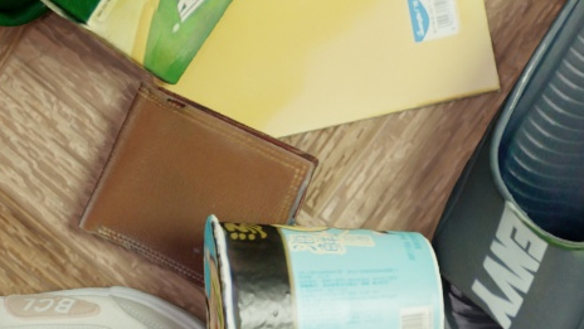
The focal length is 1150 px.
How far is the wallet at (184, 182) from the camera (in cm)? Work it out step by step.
Edges: (115, 138), (293, 220)
Actual size: about 11.7 cm
Size in the image = sqrt((293 - 115)^2 + (220 - 138)^2) = 196 px
Distance = focal length * actual size / size in the image = 1150 * 11.7 / 196 = 68.6 cm
